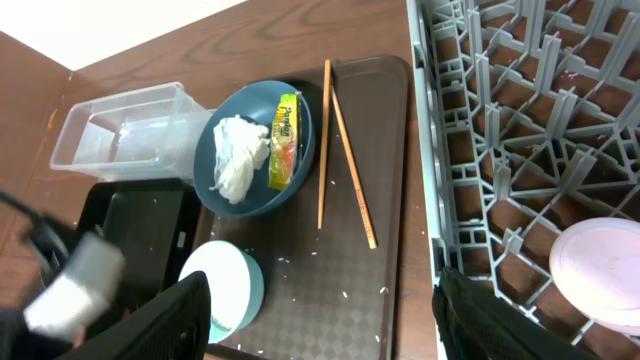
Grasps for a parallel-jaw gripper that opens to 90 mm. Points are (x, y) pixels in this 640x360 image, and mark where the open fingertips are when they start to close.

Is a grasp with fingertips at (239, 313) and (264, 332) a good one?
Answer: Yes

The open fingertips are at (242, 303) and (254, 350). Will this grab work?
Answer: Yes

